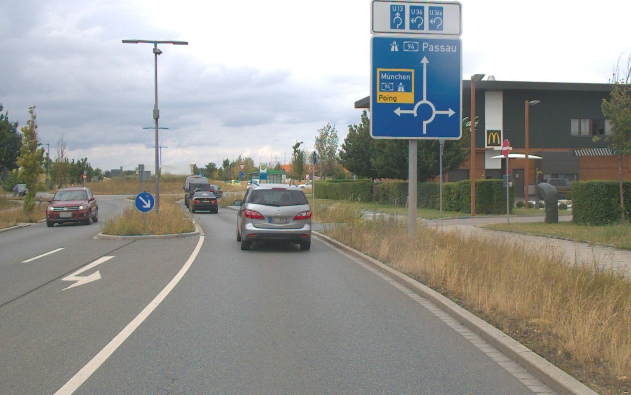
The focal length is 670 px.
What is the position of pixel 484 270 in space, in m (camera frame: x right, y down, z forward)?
(2.62, 1.08, 10.29)

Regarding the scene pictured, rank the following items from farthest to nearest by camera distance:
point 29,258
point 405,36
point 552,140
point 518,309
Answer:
point 552,140
point 405,36
point 29,258
point 518,309

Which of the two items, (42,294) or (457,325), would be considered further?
(42,294)

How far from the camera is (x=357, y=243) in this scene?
17.3 m

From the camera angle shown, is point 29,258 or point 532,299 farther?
point 29,258

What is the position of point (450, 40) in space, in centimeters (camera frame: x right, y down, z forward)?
(362, -400, 1769)

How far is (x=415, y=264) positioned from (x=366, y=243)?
425 centimetres

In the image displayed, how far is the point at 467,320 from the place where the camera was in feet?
25.0

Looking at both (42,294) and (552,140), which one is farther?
(552,140)

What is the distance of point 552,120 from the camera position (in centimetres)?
5766

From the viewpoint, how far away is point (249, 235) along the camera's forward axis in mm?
15584

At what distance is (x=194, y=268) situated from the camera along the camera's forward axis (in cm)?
1299

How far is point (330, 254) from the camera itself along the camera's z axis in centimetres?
1592

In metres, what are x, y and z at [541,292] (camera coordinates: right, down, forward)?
(3.05, 1.22, 8.93)

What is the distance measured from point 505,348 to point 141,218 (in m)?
18.2

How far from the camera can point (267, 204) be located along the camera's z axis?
15.6m

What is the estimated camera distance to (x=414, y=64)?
17.6 metres

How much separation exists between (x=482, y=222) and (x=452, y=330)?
19.3 meters

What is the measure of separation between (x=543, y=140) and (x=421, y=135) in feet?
142

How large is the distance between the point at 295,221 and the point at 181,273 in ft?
13.6

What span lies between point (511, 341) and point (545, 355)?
0.52 meters

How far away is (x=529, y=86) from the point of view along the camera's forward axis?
55.1 metres

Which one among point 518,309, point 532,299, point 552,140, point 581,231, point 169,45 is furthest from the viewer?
point 552,140
